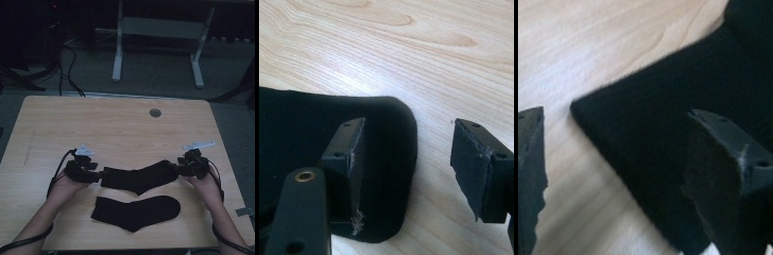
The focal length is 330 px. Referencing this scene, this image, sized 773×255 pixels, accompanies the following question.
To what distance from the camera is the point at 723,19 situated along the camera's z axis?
7.59 inches

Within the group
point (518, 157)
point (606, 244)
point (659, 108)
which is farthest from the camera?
point (659, 108)

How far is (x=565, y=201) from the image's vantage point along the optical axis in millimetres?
118

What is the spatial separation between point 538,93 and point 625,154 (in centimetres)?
4.4

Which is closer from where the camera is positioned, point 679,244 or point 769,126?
point 679,244

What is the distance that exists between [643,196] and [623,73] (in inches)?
2.23

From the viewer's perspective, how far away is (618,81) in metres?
0.148

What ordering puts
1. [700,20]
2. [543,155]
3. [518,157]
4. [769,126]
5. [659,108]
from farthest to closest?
[700,20], [769,126], [659,108], [543,155], [518,157]

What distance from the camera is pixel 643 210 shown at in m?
0.128

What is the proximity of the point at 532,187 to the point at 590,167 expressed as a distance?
0.048 m

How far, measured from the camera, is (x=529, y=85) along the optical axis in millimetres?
131

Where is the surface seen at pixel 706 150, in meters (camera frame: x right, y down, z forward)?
(0.016, 0.006, 0.092)

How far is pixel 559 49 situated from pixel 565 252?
0.086 meters

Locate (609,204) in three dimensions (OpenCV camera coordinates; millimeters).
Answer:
(-14, 29, 124)

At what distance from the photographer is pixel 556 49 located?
143 millimetres

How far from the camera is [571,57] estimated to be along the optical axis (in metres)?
0.145

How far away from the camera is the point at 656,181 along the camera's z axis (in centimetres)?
13.0

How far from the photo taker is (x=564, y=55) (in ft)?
0.471

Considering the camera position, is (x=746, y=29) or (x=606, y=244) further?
(x=746, y=29)

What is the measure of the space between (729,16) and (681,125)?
0.087m

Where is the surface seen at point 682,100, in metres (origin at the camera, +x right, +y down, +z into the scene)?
(0.015, -0.012, 0.148)

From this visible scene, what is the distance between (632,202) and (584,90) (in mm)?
51
